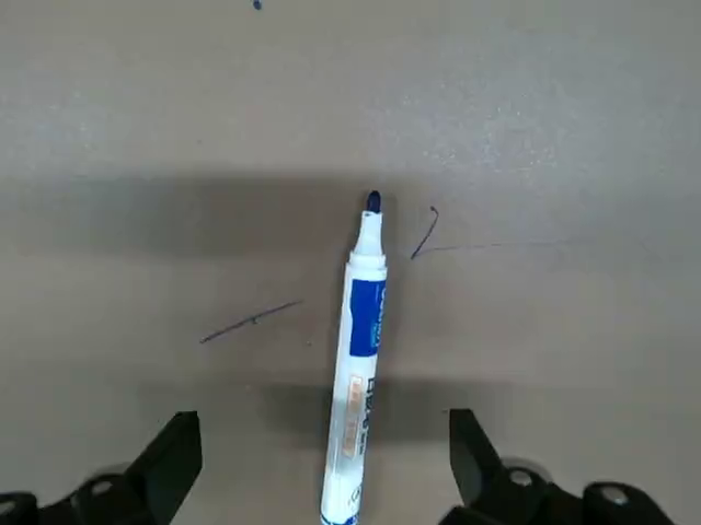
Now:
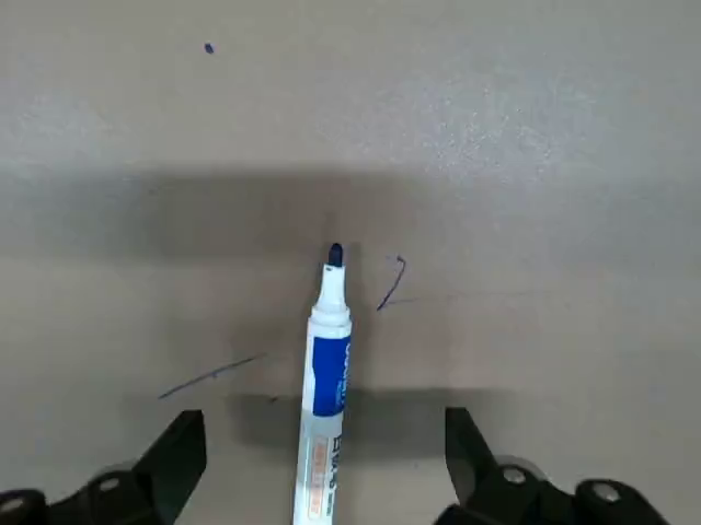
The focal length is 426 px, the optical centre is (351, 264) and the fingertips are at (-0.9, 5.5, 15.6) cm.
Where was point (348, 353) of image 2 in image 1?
[384, 297]
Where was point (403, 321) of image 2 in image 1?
[435, 269]
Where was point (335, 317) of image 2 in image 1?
[373, 261]
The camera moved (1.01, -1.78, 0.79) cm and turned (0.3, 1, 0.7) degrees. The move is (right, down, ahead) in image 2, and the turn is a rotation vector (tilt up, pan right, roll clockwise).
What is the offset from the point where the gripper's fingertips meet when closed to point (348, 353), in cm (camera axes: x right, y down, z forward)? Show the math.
Match in image 1: (384, 297)
Lens distortion: small
With the camera's turn undone = (384, 297) rotated by (-0.3, -1, -0.7) degrees = (377, 299)
Shift in y = 299 − 353 = -54 px
Pixels from centre = 299 − 264 = 35 px
Depth = (focal length × move down − pixels from centre × move ahead) / shift = (426 × (-1.78) − 35 × 0.79) / (-54) = (-758.28 − 27.65) / (-54) = -785.93 / (-54) = 14.6 cm
Right of the camera = (x − centre x) × depth / focal length = (348 − 351) × 14.6 / 426 = -0.1 cm
Down from the camera = (y − centre y) × depth / focal length = (353 − 264) × 14.6 / 426 = 3.1 cm
From the fingertips = (right, down, depth) − fingertips = (-0.1, 3.1, 14.6) − (-0.9, 5.5, 15.6) = (0.8, -2.4, -1.0) cm
Between the fingers? no
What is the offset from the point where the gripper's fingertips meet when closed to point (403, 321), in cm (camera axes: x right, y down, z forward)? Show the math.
Match in image 1: (435, 269)
Lens distortion: small
With the camera's turn undone = (435, 269) rotated by (-0.3, -1, -0.7) degrees = (427, 270)
Shift in y = 270 − 321 = -51 px
Pixels from centre = 270 − 264 = 6 px
Depth = (focal length × move down − pixels from centre × move ahead) / shift = (426 × (-1.78) − 6 × 0.79) / (-51) = (-758.28 − 4.74) / (-51) = -763.02 / (-51) = 15.0 cm
Right of the camera = (x − centre x) × depth / focal length = (403 − 351) × 15.0 / 426 = 1.8 cm
Down from the camera = (y − centre y) × depth / focal length = (321 − 264) × 15.0 / 426 = 2.0 cm
From the fingertips = (right, down, depth) − fingertips = (1.8, 2.0, 15.0) − (-0.9, 5.5, 15.6) = (2.7, -3.5, -0.6) cm
Between the fingers? no
